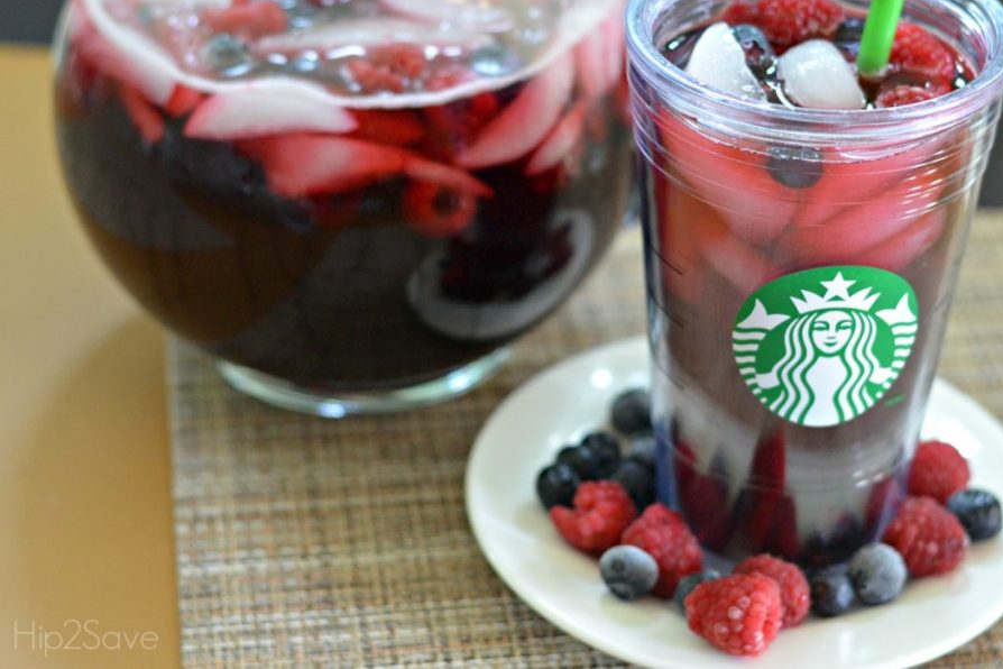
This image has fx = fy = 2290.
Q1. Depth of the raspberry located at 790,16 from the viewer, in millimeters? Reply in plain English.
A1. Around 587 millimetres.

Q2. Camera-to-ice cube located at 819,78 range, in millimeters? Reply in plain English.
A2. Depth: 563 millimetres.

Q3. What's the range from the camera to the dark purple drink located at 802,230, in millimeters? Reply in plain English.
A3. That's 554 millimetres.

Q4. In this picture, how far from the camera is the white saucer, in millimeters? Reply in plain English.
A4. Roughly 585 millimetres from the viewpoint.

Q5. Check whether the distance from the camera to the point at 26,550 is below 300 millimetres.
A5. No

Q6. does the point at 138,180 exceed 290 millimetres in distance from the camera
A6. Yes

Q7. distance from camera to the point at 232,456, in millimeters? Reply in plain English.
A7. It's about 655 millimetres away.

